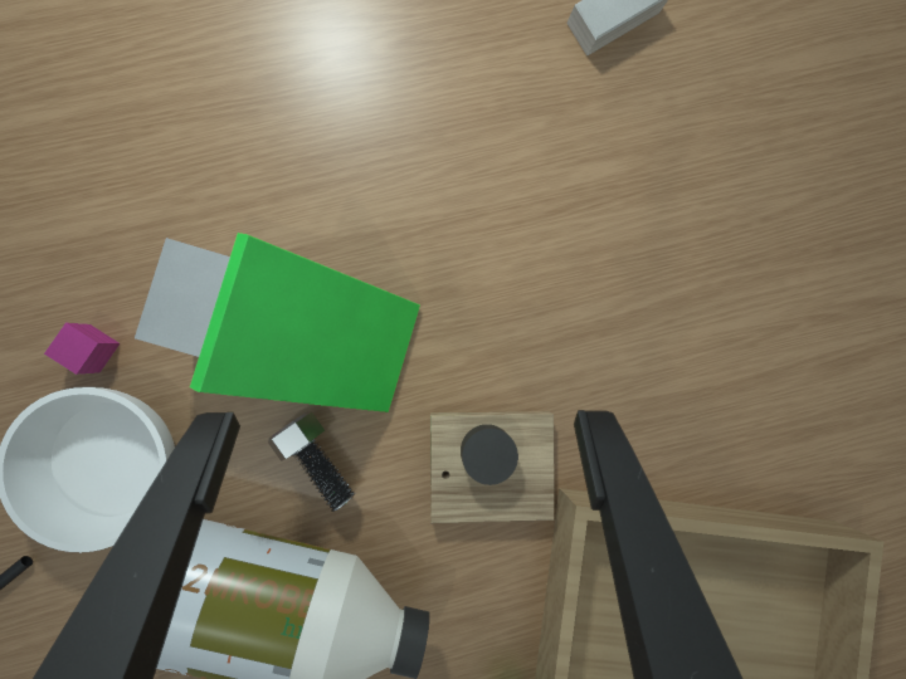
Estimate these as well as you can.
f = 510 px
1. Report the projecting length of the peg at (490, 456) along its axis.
1.5 cm
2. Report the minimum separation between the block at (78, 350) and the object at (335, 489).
10.0 cm
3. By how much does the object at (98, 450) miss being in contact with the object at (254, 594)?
0.6 cm
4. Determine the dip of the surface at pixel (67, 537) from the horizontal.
82 deg
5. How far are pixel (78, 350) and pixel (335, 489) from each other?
15.2 cm
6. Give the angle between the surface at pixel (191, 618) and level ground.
12 deg
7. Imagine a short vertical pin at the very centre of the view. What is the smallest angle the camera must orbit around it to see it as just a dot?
3 deg
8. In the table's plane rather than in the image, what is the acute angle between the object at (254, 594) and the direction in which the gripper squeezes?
15 deg
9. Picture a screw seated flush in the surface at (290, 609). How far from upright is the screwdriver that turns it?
33 deg
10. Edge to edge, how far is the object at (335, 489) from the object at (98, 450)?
4.8 cm
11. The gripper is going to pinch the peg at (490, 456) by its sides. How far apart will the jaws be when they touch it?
3.0 cm
